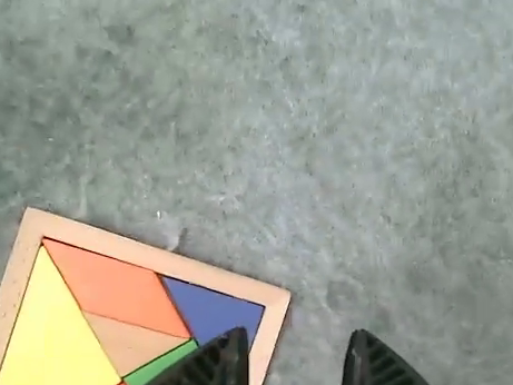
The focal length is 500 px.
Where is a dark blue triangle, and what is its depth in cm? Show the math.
Pixel: (209, 313)
Edges: (197, 341), (213, 291)
Span in the image = √((213 − 197)² + (341 − 291)²) = 52 px
True span ≈ 2.5 cm
Depth = focal length × true span / span in the image = 500 × 2.5 / 52 = 24.0 cm
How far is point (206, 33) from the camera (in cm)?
24.4
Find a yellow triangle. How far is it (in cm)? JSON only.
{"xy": [57, 366], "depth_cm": 23.2}
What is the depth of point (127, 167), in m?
0.245
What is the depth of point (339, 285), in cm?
25.9
